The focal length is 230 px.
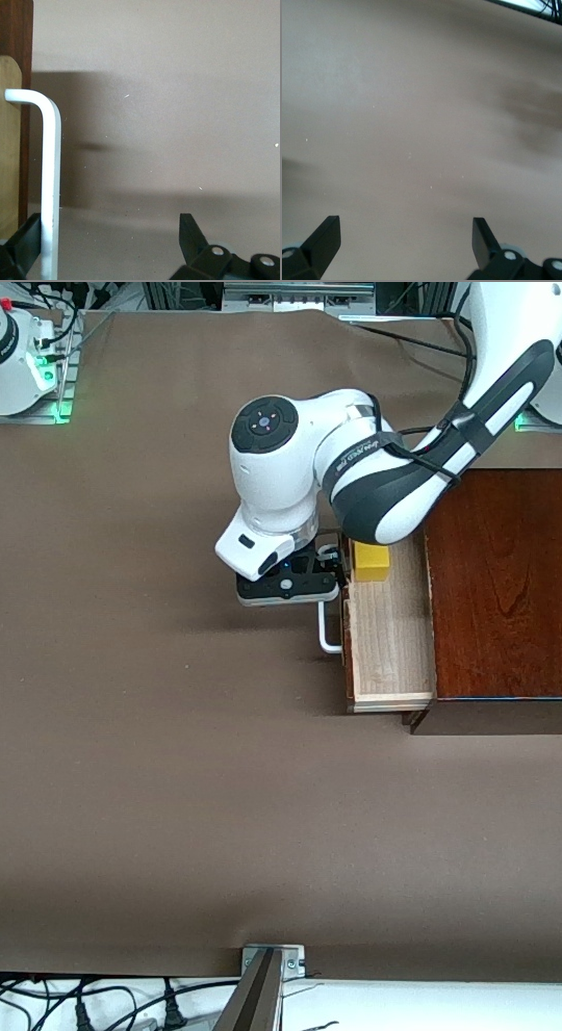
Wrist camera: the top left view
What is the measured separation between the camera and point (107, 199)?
10.97 inches

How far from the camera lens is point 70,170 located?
0.279 meters

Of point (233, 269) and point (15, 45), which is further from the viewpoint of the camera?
point (15, 45)

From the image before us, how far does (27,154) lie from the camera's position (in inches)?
6.50

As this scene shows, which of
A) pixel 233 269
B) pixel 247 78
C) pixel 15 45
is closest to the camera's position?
pixel 233 269

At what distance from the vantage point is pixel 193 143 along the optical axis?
277 millimetres

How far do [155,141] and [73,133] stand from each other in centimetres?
10.3

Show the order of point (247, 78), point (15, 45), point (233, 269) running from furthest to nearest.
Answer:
point (247, 78)
point (15, 45)
point (233, 269)

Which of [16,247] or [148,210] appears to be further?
[148,210]

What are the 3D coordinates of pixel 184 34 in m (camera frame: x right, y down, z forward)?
(0.054, -0.128, 0.278)

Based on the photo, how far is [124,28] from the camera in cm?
27.9

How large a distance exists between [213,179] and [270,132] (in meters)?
0.086

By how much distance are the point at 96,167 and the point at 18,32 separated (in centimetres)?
17.0

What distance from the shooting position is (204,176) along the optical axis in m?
0.277

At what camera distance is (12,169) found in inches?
5.56

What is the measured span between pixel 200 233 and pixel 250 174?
17.8 cm

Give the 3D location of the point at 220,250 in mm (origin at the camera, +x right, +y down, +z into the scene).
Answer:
(37, 51, 105)

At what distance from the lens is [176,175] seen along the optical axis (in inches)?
10.94

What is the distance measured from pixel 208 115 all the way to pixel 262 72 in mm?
81

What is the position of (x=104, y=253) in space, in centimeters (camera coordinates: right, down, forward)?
(-4.4, 14.3, 27.9)

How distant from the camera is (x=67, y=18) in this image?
0.920 ft

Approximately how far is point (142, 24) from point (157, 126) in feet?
0.417

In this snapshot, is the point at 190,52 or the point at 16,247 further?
the point at 190,52
